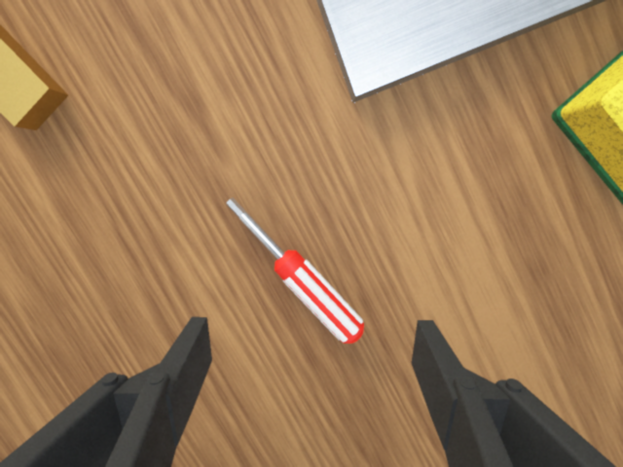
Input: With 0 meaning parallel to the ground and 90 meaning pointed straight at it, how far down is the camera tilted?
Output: Roughly 81°.
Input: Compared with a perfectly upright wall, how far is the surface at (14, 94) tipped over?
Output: Roughly 90°.
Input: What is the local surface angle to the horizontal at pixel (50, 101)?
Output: Roughly 90°.
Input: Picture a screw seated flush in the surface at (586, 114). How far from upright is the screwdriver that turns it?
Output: Roughly 90°.
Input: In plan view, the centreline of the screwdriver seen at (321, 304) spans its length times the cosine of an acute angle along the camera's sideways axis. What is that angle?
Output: Roughly 48°.
